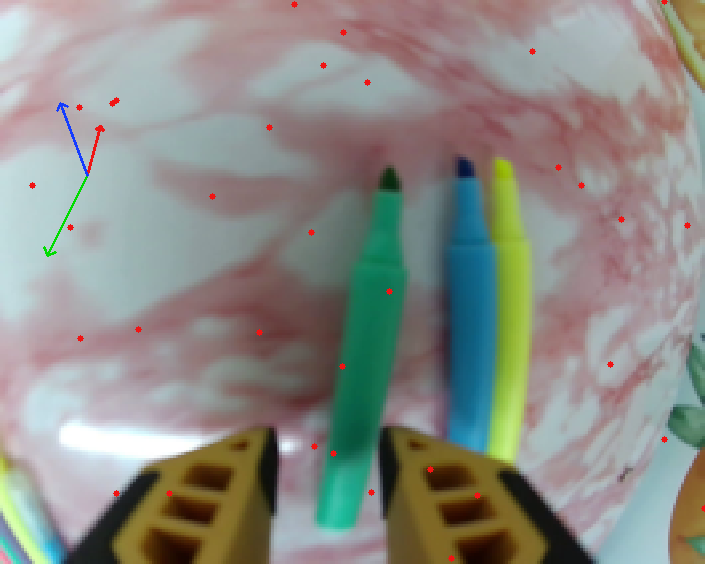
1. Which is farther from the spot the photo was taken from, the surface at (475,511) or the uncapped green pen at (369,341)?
The uncapped green pen at (369,341).
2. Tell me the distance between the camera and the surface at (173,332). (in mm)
97mm.
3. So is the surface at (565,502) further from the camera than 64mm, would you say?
Yep.
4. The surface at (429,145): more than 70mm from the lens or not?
Yep.
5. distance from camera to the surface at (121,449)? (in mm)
98mm.
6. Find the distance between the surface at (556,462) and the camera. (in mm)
141mm.
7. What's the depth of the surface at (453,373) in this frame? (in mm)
109mm.
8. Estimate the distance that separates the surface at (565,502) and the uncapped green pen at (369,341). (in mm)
197mm.
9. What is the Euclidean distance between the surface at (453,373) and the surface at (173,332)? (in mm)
86mm.
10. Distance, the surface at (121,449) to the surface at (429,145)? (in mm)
142mm.
